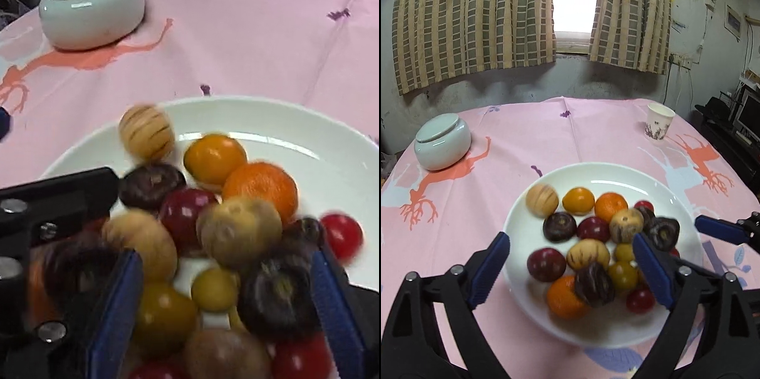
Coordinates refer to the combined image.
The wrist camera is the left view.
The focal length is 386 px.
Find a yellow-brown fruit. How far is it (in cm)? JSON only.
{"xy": [241, 230], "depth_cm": 18.3}
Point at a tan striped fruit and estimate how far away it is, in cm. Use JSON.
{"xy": [145, 133], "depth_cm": 24.8}
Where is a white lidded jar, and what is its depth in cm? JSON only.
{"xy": [92, 13], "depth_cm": 40.4}
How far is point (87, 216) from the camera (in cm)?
11.2
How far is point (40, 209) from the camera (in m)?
0.101
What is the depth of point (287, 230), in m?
0.193
